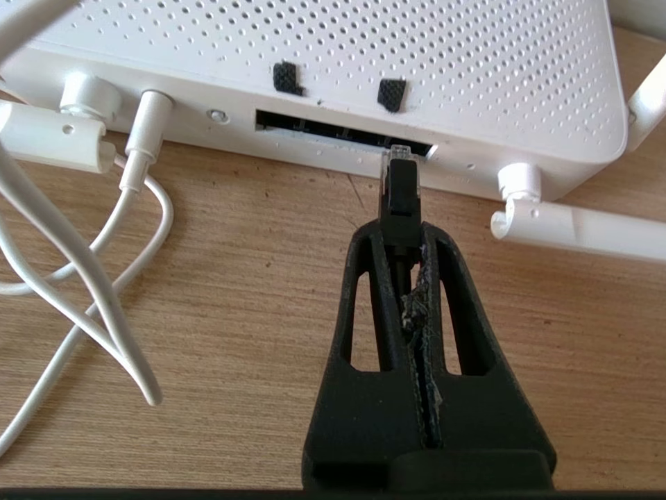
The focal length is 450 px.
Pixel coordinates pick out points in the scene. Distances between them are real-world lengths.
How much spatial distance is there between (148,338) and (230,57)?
0.089 m

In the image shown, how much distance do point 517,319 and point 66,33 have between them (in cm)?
17.4

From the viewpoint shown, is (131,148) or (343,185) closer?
(131,148)

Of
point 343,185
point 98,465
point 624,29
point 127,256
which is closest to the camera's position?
point 98,465

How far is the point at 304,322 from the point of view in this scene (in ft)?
0.495

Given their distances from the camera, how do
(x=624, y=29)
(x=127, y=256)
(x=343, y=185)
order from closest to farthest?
(x=127, y=256), (x=343, y=185), (x=624, y=29)

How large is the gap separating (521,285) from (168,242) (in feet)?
0.432

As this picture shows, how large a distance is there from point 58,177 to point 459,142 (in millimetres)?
134

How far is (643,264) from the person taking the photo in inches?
7.32

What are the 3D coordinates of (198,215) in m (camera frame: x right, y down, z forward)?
(-0.046, -0.012, 0.159)

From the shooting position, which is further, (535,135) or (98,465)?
(535,135)

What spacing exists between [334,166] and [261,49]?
47 mm

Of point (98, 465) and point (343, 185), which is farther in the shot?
point (343, 185)

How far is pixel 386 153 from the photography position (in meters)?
0.156

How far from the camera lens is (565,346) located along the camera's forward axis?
0.548 feet

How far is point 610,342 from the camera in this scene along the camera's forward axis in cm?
17.0

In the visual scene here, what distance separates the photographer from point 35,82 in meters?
0.147

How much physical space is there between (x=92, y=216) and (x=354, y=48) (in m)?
0.101

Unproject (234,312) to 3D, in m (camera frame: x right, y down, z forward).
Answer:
(-0.032, 0.020, 0.149)

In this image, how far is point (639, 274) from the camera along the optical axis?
7.23 inches

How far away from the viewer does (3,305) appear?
13.9 cm

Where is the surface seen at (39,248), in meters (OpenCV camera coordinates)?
(-0.091, -0.001, 0.146)

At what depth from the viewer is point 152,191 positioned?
159mm
